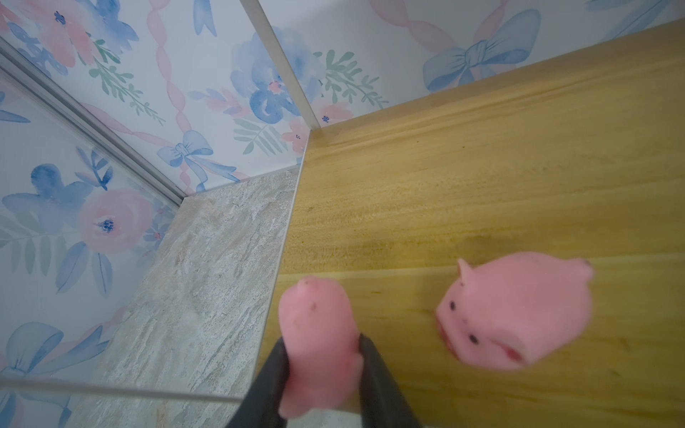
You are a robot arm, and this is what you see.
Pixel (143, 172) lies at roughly 562mm from the camera.
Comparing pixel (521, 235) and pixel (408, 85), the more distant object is pixel (408, 85).
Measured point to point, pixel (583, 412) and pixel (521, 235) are 60mm apart.
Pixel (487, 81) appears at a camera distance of 172mm.
